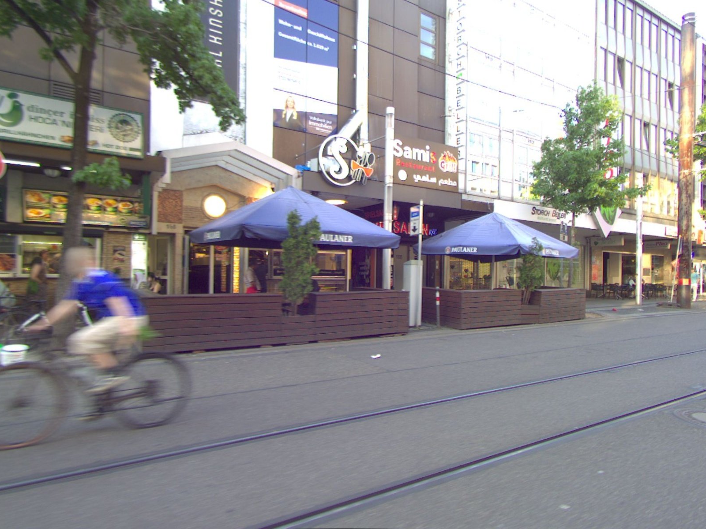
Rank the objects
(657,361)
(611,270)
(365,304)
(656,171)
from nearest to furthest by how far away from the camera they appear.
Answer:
(657,361) → (365,304) → (611,270) → (656,171)

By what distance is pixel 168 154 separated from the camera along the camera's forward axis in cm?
1043

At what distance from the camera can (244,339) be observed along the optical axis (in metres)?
8.13

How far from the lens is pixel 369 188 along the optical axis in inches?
516

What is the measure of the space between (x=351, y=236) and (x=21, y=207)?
311 inches

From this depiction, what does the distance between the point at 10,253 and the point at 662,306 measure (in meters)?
23.0

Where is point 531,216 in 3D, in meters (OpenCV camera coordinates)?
(7.02, -1.83, 17.21)

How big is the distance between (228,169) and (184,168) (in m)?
1.29

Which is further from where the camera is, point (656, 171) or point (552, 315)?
point (656, 171)

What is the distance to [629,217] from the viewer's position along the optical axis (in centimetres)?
2124

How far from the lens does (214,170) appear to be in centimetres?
1289

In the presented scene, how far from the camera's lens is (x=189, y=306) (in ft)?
25.0

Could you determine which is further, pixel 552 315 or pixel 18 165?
pixel 552 315

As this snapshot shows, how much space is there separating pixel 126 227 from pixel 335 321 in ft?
21.6

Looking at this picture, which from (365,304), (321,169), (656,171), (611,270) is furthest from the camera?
(656,171)

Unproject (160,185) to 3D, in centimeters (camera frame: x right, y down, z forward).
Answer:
(-537, -212, 1208)

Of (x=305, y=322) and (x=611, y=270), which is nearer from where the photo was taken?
(x=305, y=322)

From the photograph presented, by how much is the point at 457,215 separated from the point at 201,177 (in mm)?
9779

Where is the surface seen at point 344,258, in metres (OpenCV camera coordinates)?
(-0.30, -0.21, 15.42)

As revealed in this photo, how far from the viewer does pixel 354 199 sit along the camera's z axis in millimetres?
13850

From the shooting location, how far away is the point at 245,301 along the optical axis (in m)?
8.16

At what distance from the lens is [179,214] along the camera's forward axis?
12381 mm

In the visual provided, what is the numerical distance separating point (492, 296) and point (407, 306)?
2.58m
